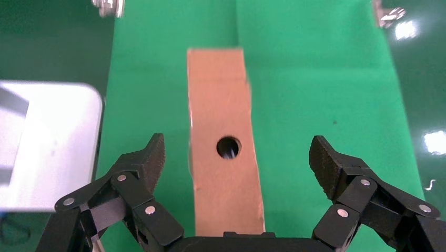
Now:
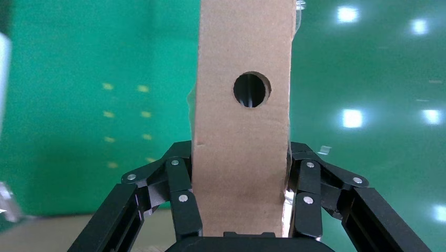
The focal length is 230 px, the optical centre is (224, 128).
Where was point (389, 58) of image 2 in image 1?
out of view
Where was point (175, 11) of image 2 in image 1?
[263, 42]
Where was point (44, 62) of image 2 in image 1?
[138, 110]
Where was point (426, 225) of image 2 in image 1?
out of view
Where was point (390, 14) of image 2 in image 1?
out of view
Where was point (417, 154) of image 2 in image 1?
out of view
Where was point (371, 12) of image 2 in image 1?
out of view
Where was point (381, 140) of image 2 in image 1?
out of view
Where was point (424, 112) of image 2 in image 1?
out of view
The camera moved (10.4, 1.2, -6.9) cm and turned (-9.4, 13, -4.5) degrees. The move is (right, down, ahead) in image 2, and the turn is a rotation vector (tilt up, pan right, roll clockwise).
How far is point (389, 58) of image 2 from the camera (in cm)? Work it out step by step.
Match in image 1: out of view, so can't triangulate
Estimated depth ≈ 64.1 cm
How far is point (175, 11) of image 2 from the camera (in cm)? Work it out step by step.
Match in image 1: (263, 42)
Lens distortion: small
Corrected for the turn = (263, 42) rotated by (9.4, -13, 4.5) degrees = (220, -1)
Parallax in x = 220 - 175 = 45 px
Pixels from centre = 220 - 224 = -4 px
Depth = (focal length × move right - pixels from centre × move ahead) / parallax = (230 × 10.4 - (-4) × (-6.9)) / 45 = (2392 - 27.6) / 45 = 2364.4 / 45 = 52.5 cm
